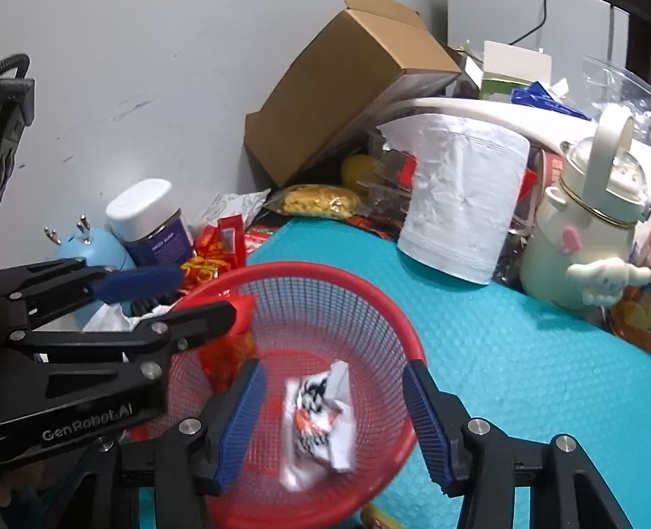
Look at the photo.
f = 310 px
> Is the separation between the point at (169, 209) and the camera under 0.19 metres? Write 1 for yes and 0 for no.
0
> How much farther from the camera is the point at (544, 60) than the point at (408, 477)?
0.19 metres, approximately.
> Is the camera more than 0.046 metres away from the point at (433, 426)? Write 1 for yes and 0 for no.
1
> camera distance: the point at (197, 166) less than the point at (224, 403)? Write 1 for yes and 0 for no.
0
> Work out how far the point at (353, 193) is from the camera's viewpoint.
The depth is 0.36 metres.
